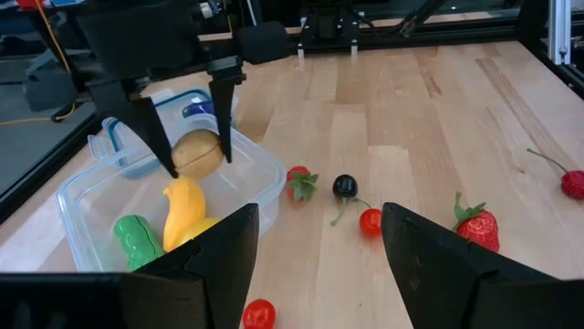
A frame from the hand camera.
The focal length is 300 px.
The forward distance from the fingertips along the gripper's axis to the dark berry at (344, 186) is 18 cm.
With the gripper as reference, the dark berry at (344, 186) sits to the right.
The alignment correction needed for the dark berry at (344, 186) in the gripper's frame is 4 cm to the right and 7 cm down.
